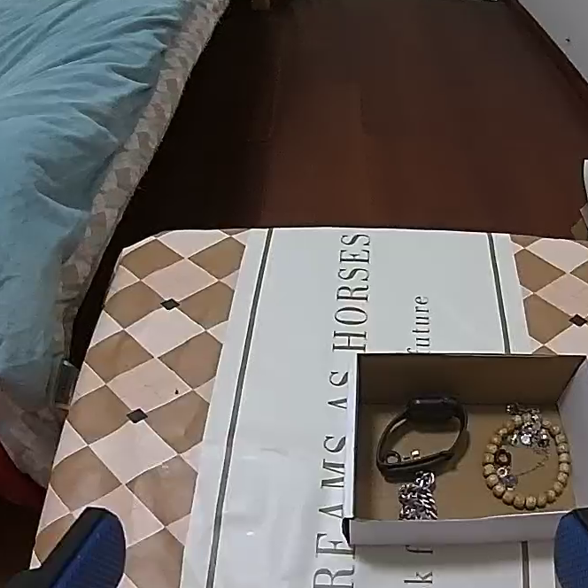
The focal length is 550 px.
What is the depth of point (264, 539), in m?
0.378
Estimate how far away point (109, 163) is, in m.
0.621
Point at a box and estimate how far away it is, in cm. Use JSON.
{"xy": [565, 387], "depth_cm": 40.8}
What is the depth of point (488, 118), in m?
1.453
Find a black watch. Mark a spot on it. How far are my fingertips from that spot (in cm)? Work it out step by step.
Where the fingertips would meet: at (335, 498), depth ≈ 13.1 cm
Black watch: at (422, 411), depth ≈ 40.3 cm
Forward = object depth - fingertip depth = 40.3 - 13.1 = 27.2 cm
Right of the fingertips ≈ 6.5 cm
Down from the fingertips ≈ 0.6 cm
Total distance = √(forward² + right² + down²) = √(27.2² + 6.5² + 0.6²) = 28.0 cm
